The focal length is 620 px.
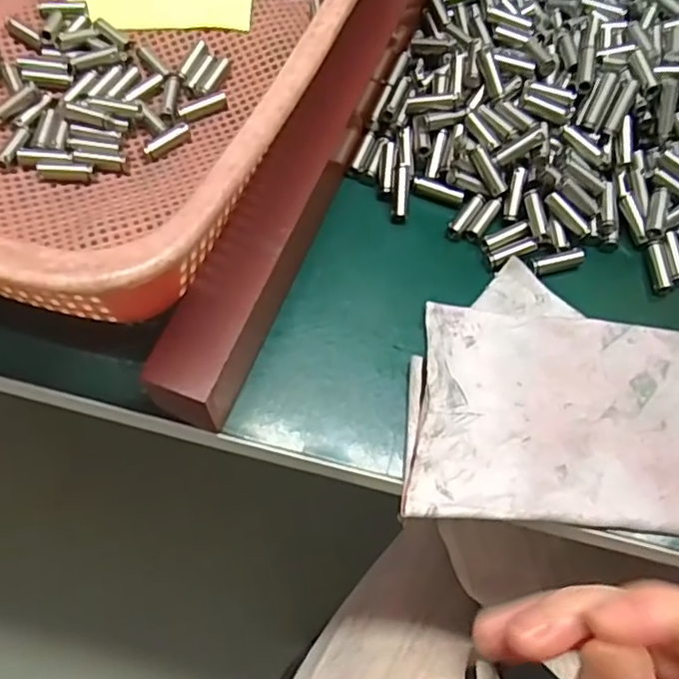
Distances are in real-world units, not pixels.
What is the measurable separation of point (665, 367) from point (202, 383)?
0.189 m

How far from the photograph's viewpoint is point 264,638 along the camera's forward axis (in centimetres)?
106.5

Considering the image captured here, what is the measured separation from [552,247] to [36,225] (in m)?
0.230

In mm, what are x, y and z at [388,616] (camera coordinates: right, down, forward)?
(33, 182, 410)

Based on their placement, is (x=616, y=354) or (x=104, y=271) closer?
(x=104, y=271)

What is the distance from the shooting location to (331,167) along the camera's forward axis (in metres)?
0.295

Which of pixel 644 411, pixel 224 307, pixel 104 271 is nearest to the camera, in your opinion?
pixel 104 271

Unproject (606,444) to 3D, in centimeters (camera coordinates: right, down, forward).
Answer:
(10.5, 4.1, 24.5)

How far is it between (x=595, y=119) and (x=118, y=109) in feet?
0.733

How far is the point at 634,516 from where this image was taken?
232 mm

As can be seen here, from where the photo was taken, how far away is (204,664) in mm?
1056

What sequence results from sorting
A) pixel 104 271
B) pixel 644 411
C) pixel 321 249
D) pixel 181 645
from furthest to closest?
pixel 181 645 → pixel 321 249 → pixel 644 411 → pixel 104 271

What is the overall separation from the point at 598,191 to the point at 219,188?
185mm

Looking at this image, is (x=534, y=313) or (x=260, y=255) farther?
(x=534, y=313)

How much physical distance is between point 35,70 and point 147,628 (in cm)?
99.5

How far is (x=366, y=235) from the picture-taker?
0.291 m

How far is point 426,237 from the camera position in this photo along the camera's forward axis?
0.955 ft

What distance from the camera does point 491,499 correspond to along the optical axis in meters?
0.234

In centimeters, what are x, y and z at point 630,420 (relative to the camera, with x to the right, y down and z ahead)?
(11.7, 3.3, 25.0)

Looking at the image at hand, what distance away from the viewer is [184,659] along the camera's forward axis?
3.470 feet

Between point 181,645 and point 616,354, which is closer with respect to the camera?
point 616,354

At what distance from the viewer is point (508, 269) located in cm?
27.6

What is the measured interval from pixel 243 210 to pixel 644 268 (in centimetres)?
18.3
